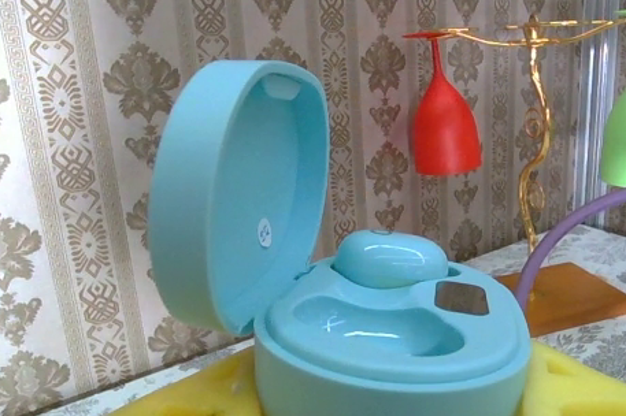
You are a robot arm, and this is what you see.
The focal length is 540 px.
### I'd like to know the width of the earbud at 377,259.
About 10 millimetres

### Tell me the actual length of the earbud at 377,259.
About 20 millimetres

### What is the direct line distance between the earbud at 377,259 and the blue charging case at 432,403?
About 36 millimetres

